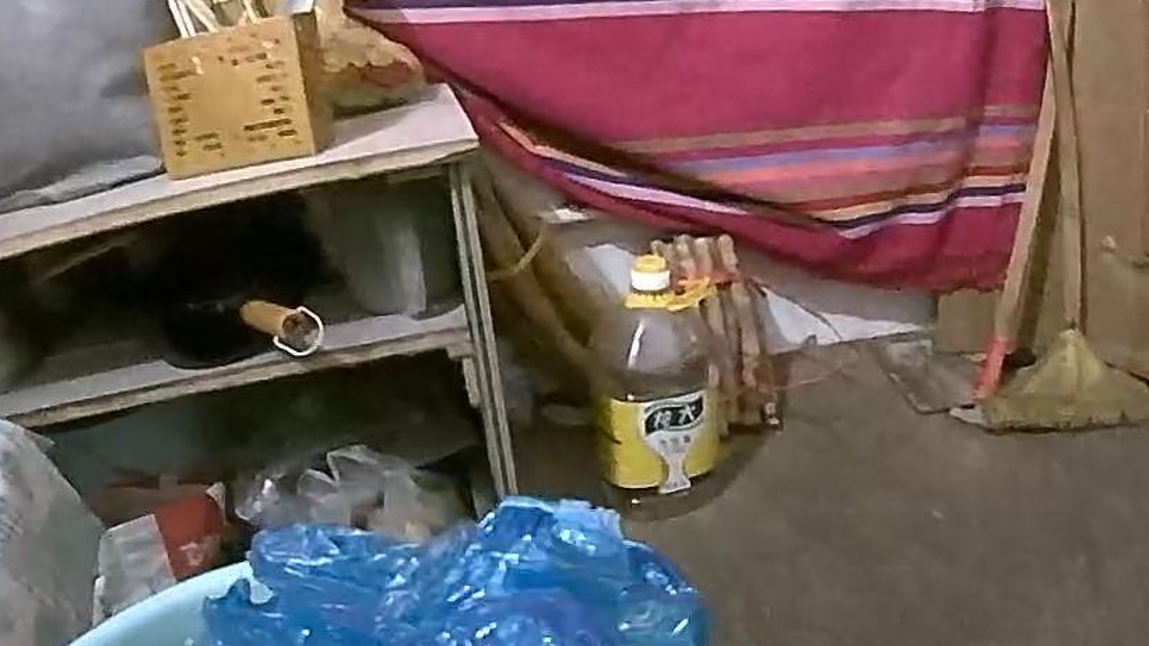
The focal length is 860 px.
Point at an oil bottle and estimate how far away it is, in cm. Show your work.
Location: (656, 413)
Endpoints: (647, 252), (663, 492)
Span in pixels = sqrt((663 - 647)^2 + (492 - 252)^2) = 241 px
True span: about 30.2 cm
Depth = focal length * true span / span in pixels = 860 * 30.2 / 241 = 107.8 cm
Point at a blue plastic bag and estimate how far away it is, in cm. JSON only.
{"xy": [523, 603], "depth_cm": 13.4}
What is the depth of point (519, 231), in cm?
107.5
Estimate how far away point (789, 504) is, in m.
1.12
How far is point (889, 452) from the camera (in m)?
1.19
